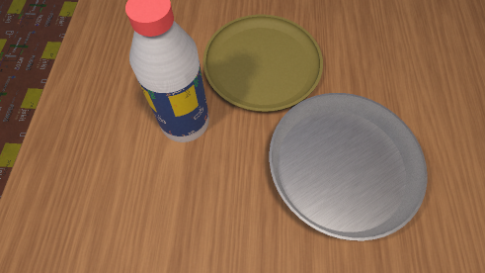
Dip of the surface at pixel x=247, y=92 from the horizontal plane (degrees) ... 0
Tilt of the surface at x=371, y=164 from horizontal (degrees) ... 0
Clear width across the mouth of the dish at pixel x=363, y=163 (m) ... 0.145
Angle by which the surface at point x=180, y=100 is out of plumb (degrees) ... 0
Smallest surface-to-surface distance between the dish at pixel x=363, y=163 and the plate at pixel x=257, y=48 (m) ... 0.010
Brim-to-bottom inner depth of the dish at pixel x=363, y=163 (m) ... 0.021
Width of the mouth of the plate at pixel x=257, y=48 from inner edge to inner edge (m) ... 0.133
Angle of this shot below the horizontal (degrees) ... 65
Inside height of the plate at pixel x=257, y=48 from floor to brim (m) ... 0.009
